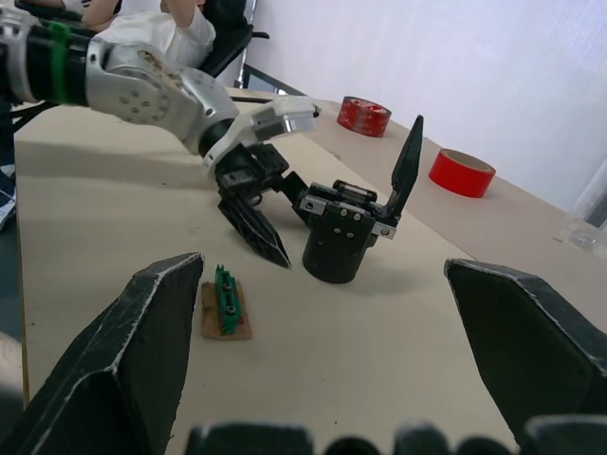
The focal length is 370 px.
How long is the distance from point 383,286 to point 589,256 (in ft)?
1.256

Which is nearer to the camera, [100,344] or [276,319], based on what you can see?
[100,344]

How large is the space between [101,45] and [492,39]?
93.2 cm

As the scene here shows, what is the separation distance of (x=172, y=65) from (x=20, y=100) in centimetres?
12.1

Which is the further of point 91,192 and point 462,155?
point 462,155

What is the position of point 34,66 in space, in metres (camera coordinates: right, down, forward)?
(-0.204, -0.122, 0.272)

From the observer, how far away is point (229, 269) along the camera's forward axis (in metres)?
0.268

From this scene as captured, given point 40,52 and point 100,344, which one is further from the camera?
point 40,52

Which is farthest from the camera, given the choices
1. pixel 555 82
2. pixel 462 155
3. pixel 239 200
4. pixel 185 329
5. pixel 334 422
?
pixel 555 82

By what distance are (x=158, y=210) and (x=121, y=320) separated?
0.262 metres

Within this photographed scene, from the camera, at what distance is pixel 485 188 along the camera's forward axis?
59.5cm

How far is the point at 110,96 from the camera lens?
0.295 meters

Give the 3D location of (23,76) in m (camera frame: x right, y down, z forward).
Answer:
(-0.213, -0.116, 0.273)

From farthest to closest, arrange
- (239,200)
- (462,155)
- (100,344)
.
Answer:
(462,155)
(239,200)
(100,344)

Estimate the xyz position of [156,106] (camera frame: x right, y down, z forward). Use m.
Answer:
(-0.126, -0.103, 0.307)

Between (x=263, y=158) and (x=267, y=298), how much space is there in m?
0.124

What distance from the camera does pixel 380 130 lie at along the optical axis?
29.33 inches

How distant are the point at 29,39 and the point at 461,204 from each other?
525mm

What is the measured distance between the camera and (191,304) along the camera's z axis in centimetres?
9.5

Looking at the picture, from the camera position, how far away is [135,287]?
73mm

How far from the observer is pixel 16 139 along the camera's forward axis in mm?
349

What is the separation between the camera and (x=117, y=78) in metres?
0.287

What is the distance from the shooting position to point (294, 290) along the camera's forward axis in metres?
0.268
